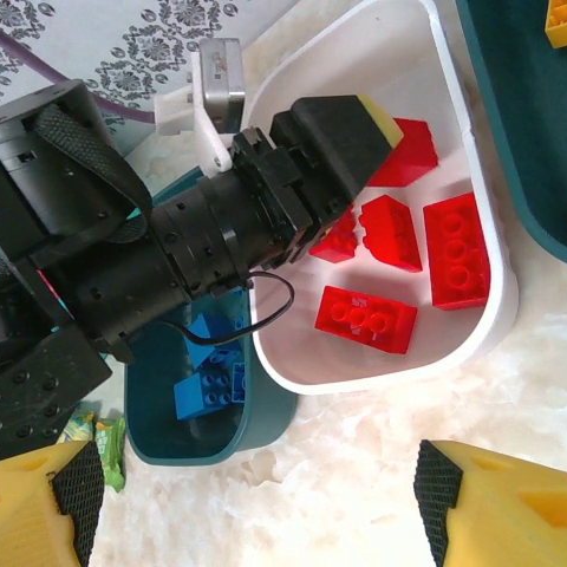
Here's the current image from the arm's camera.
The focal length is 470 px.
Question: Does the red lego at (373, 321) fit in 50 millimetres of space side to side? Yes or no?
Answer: yes

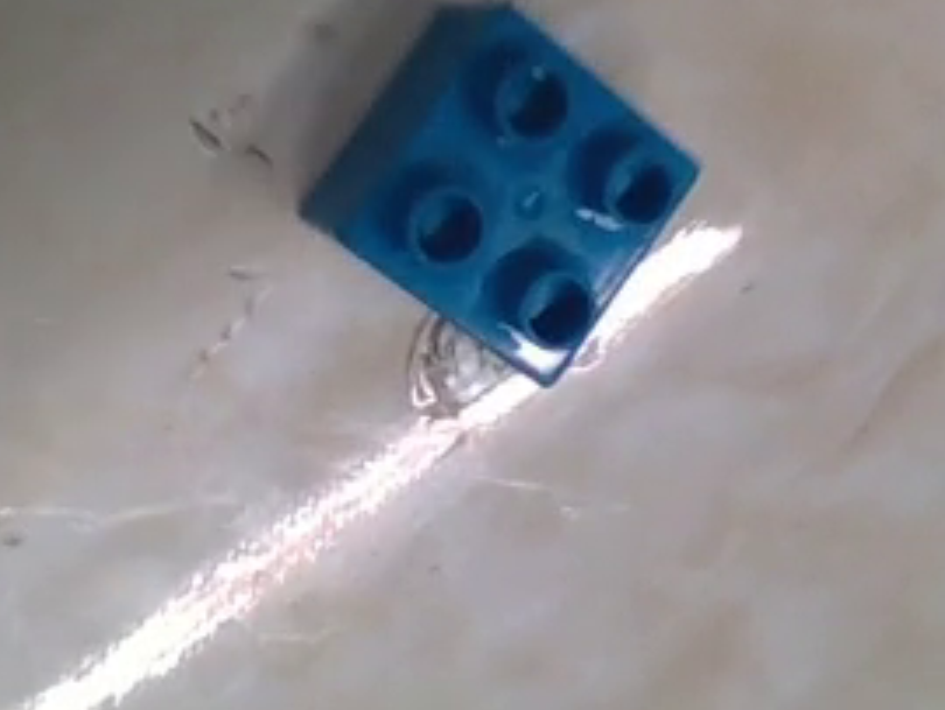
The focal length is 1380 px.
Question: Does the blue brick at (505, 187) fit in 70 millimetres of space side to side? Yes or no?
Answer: yes

